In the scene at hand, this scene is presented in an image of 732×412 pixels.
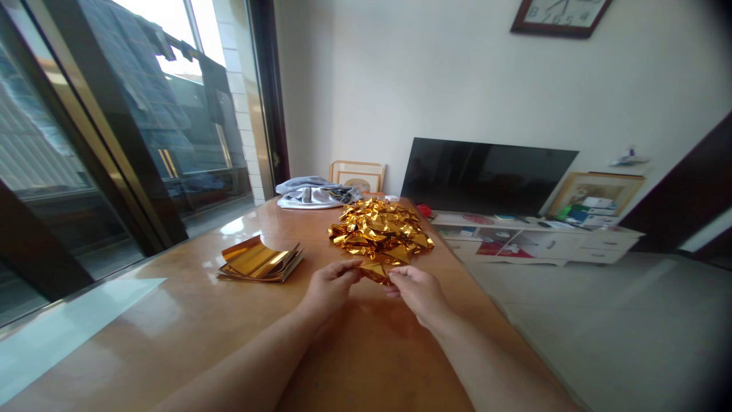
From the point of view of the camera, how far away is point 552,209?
177.9cm

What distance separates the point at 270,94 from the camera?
112.6 cm

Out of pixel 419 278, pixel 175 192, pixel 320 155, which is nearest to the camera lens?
pixel 419 278

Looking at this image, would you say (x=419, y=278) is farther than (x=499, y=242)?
No

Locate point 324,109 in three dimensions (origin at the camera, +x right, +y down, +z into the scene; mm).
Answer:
(-355, -1106, 1495)

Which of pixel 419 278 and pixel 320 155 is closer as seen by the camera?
pixel 419 278

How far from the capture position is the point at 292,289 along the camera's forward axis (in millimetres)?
400

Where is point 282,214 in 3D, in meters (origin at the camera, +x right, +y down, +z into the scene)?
(-0.738, 0.040, 1.577)

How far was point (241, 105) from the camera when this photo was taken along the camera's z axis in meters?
1.177

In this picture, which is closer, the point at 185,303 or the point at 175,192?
the point at 185,303

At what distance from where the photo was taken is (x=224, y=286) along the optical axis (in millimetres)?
394

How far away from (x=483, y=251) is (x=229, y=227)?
3170mm

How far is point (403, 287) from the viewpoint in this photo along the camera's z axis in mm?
304

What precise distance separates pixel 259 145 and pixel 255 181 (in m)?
0.388

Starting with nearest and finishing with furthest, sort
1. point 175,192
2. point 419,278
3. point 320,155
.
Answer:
1. point 419,278
2. point 175,192
3. point 320,155

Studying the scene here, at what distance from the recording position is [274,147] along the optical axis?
129.0cm

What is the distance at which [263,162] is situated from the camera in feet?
4.443

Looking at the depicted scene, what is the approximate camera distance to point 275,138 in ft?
4.143

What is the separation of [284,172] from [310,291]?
1432 millimetres

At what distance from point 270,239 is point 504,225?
6.890 ft

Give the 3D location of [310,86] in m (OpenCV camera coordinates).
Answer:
(-0.432, -1.243, 1.374)

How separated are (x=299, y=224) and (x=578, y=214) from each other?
2.588 m

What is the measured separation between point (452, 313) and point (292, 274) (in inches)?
14.08
